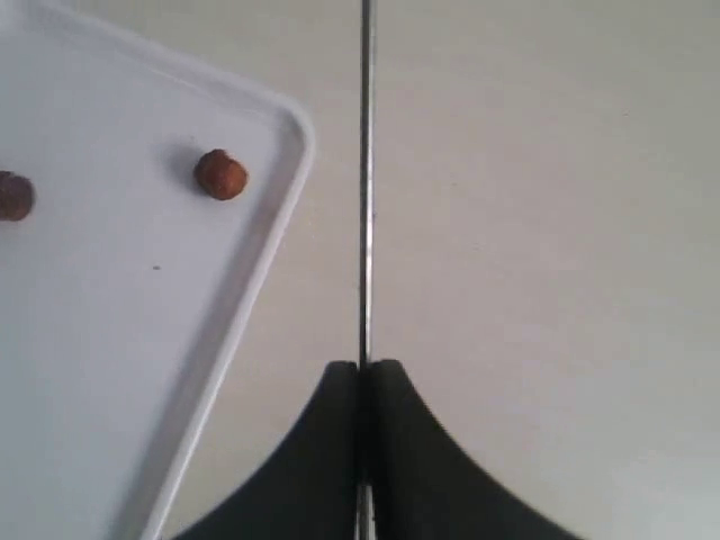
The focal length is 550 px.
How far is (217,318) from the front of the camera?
0.883 feet

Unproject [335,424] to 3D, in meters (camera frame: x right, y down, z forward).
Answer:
(-0.004, 0.028, 0.089)

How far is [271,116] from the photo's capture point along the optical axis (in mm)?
301

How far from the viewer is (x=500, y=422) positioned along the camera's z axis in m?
0.289

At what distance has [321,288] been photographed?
287mm

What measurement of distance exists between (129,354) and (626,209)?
0.960 feet

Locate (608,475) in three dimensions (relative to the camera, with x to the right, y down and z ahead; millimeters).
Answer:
(132, 119, 295)

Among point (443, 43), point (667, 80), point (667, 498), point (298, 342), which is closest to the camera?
point (298, 342)

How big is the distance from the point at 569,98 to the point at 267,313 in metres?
0.237

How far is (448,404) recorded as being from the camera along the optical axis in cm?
28.5

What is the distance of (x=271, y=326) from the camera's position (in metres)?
0.276

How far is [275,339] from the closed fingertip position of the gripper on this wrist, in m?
0.161

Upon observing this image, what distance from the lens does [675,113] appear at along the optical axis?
1.232 feet

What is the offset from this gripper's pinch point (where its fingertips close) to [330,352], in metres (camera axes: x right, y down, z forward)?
(-0.016, 0.018, 0.159)

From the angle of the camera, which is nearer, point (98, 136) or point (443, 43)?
point (98, 136)

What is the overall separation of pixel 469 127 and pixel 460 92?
2.4cm

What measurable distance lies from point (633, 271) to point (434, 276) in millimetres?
126

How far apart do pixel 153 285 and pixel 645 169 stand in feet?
0.992

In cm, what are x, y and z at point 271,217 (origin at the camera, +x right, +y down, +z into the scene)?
(-4.5, -1.6, 28.9)

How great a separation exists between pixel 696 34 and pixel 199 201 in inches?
14.65

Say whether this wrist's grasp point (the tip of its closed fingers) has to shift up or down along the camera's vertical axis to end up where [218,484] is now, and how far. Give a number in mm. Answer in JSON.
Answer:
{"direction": "down", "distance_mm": 72}

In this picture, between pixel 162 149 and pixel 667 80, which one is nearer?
pixel 162 149

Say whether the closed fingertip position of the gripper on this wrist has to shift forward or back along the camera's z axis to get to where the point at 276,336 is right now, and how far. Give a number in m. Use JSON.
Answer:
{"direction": "forward", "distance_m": 0.155}

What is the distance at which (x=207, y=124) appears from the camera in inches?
11.60

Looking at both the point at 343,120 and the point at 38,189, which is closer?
the point at 38,189

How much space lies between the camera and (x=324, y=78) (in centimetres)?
32.2

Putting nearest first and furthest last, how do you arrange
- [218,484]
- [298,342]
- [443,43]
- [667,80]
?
[218,484]
[298,342]
[443,43]
[667,80]
